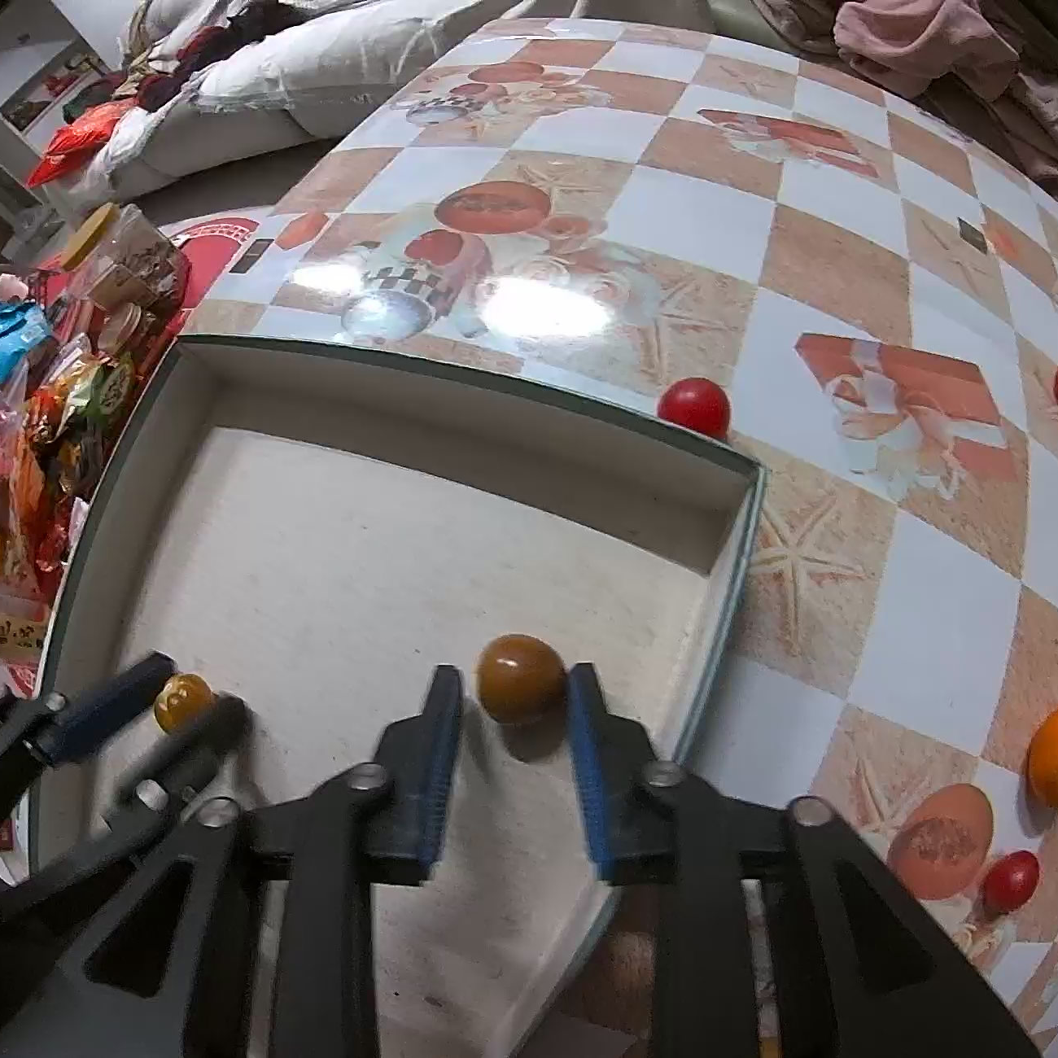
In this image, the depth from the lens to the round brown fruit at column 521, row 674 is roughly 4.3 in.
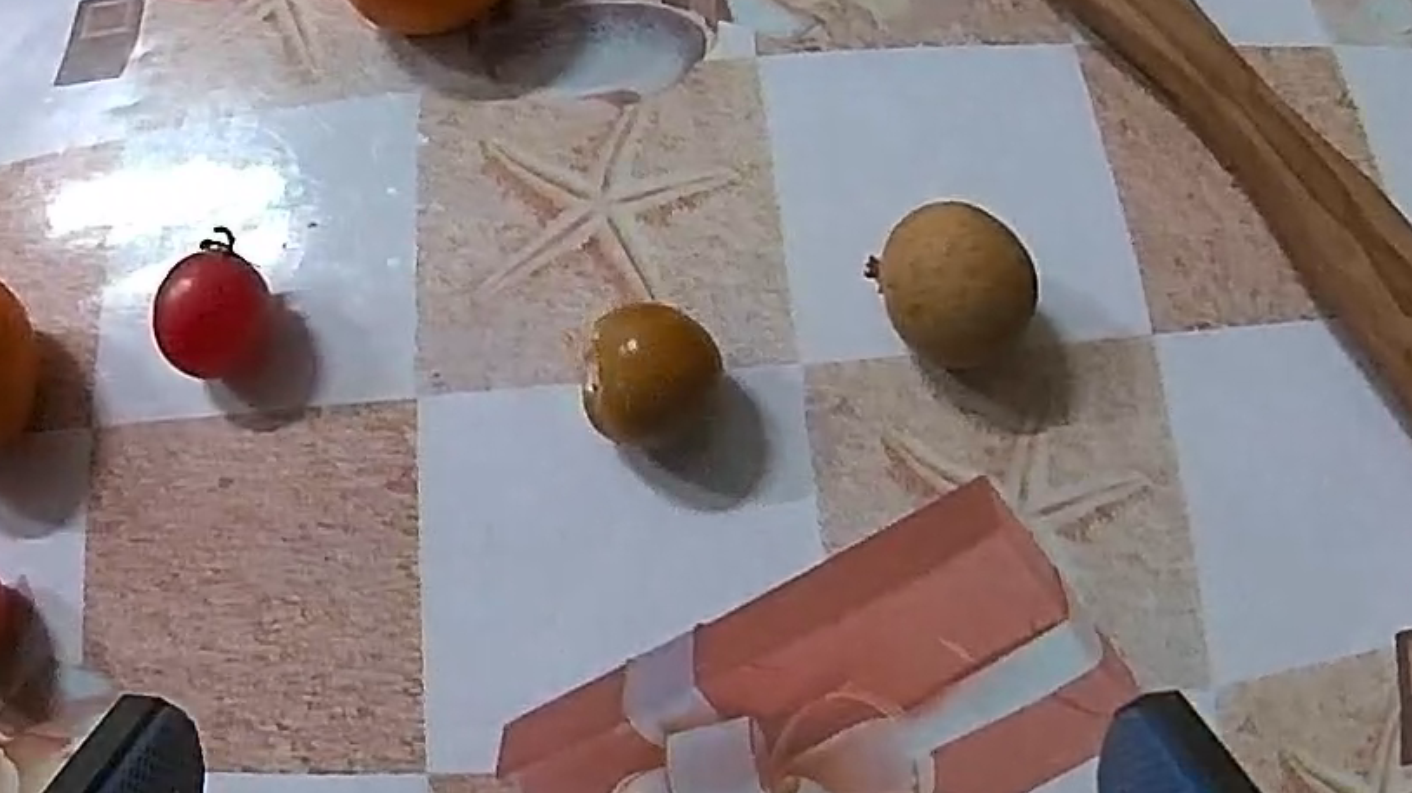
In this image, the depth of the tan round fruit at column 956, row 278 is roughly 6.3 in.
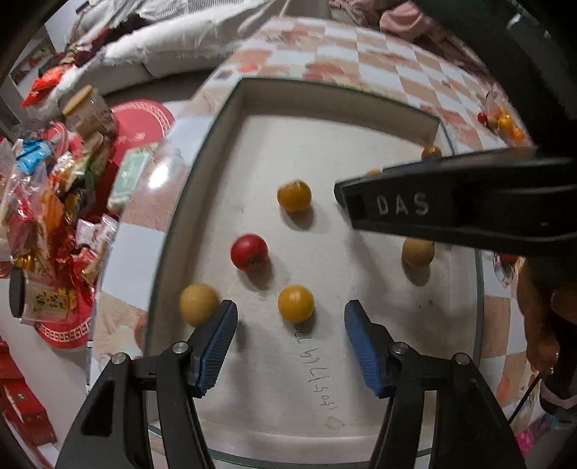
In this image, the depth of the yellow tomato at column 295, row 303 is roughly 4.6 in.
